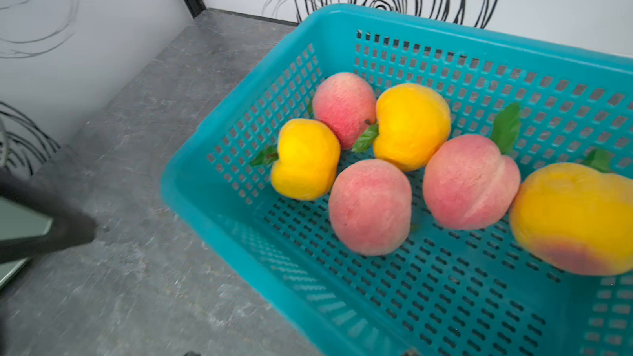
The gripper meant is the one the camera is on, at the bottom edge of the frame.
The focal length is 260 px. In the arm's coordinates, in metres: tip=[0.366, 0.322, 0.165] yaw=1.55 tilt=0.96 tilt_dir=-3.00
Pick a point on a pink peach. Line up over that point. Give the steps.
Pink peach: at (343, 98)
Spot straight below the gripper: (332, 337)
Offset right in the picture ≈ 0.016 m
Offset up in the picture ≈ 0.196 m
Picture right, in the arm's axes = (cos(yaw), sin(yaw)) = (cos(1.55), sin(1.55)) = (0.021, 1.000)
Picture up, in the arm's axes = (-sin(yaw), cos(yaw)) = (-1.000, 0.021)
Move = offset right × picture right + offset up × picture up = 0.016 × (0.021, 1.000) + 0.196 × (-1.000, 0.021) = (-0.196, 0.020) m
Target = tip + move = (0.366, 0.322) + (-0.196, 0.020) = (0.170, 0.342) m
Length of the move = √((-0.196)² + 0.020²) = 0.197 m
Lined up before the move (within 0.02 m)? 0.197 ≥ 0.02, so no
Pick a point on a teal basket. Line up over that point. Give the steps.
Teal basket: at (548, 345)
Spot straight below the gripper: (332, 337)
Offset right in the picture ≈ 0.151 m
Offset up in the picture ≈ -0.005 m
Picture right, in the arm's axes = (cos(yaw), sin(yaw)) = (cos(1.55), sin(1.55)) = (0.021, 1.000)
Picture up, in the arm's axes = (-sin(yaw), cos(yaw)) = (-1.000, 0.021)
Move = offset right × picture right + offset up × picture up = 0.151 × (0.021, 1.000) + (-0.005) × (-1.000, 0.021) = (0.008, 0.151) m
Target = tip + move = (0.366, 0.322) + (0.008, 0.151) = (0.374, 0.473) m
Length of the move = √(0.008² + 0.151²) = 0.151 m
Lined up before the move (within 0.02 m)? 0.151 ≥ 0.02, so no
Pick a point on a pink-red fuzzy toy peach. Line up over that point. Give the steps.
Pink-red fuzzy toy peach: at (372, 195)
Spot straight below the gripper: (332, 337)
Offset right in the picture ≈ 0.032 m
Offset up in the picture ≈ 0.095 m
Picture right, in the arm's axes = (cos(yaw), sin(yaw)) = (cos(1.55), sin(1.55)) = (0.021, 1.000)
Picture up, in the arm's axes = (-sin(yaw), cos(yaw)) = (-1.000, 0.021)
Move = offset right × picture right + offset up × picture up = 0.032 × (0.021, 1.000) + 0.095 × (-1.000, 0.021) = (-0.094, 0.034) m
Target = tip + move = (0.366, 0.322) + (-0.094, 0.034) = (0.272, 0.356) m
Length of the move = √((-0.094)² + 0.034²) = 0.100 m
Lined up before the move (within 0.02 m)? 0.100 ≥ 0.02, so no
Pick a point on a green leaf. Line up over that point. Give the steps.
Green leaf: at (506, 131)
Spot straight below the gripper: (332, 337)
Offset right in the picture ≈ 0.138 m
Offset up in the picture ≈ 0.133 m
Picture right, in the arm's axes = (cos(yaw), sin(yaw)) = (cos(1.55), sin(1.55)) = (0.021, 1.000)
Picture up, in the arm's axes = (-sin(yaw), cos(yaw)) = (-1.000, 0.021)
Move = offset right × picture right + offset up × picture up = 0.138 × (0.021, 1.000) + 0.133 × (-1.000, 0.021) = (-0.130, 0.141) m
Target = tip + move = (0.366, 0.322) + (-0.130, 0.141) = (0.236, 0.463) m
Length of the move = √((-0.130)² + 0.141²) = 0.192 m
Lined up before the move (within 0.02 m)? 0.192 ≥ 0.02, so no
